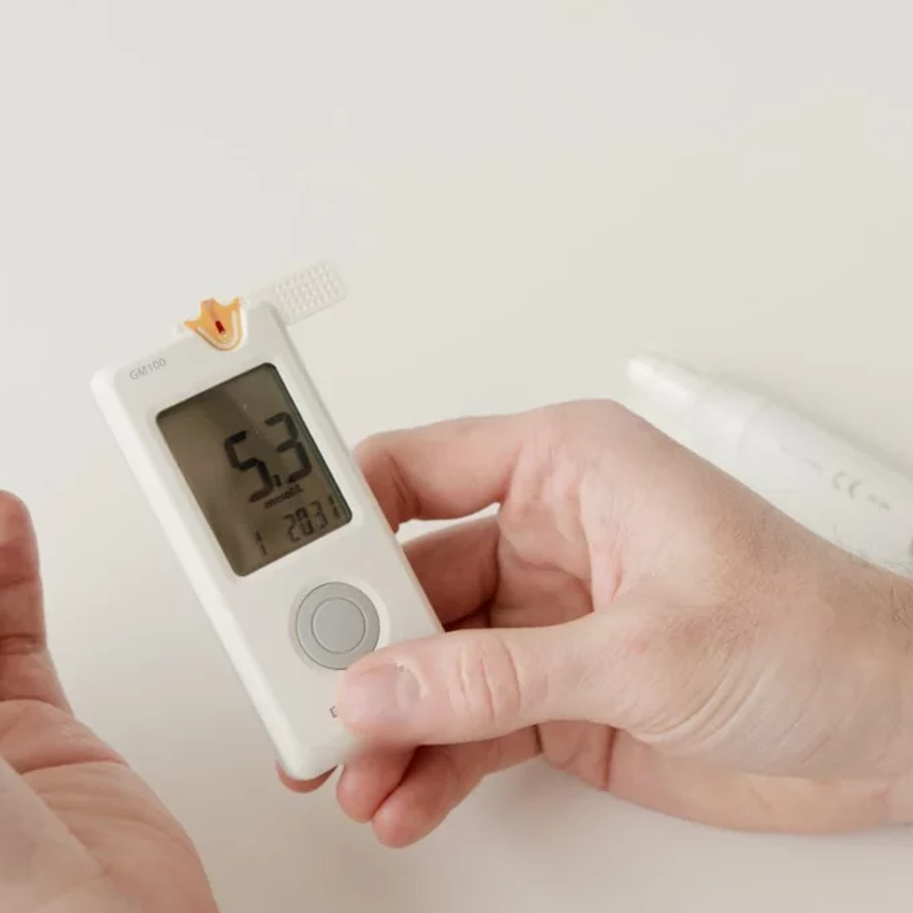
does the white glucose meter body @ (265, 516) exceed 56 centimetres in distance from the camera
(yes/no)
=> no
Which is nearer in depth, the lancing device pen or pixel (425, 64)? Reply in plain English.
=> Of the lancing device pen and pixel (425, 64), the lower depth value goes to the lancing device pen.
I'd like to know which is nearer the camera: pixel (64, 539) or pixel (215, 386). Reply in plain English.
=> Measured from the camera, the closer of pixel (64, 539) and pixel (215, 386) is pixel (215, 386).
Checking: how far is pixel (336, 114) from my camera right now? Give it in centimetres. Reply in plain English.
=> The distance from the camera to pixel (336, 114) is 54.9 centimetres.
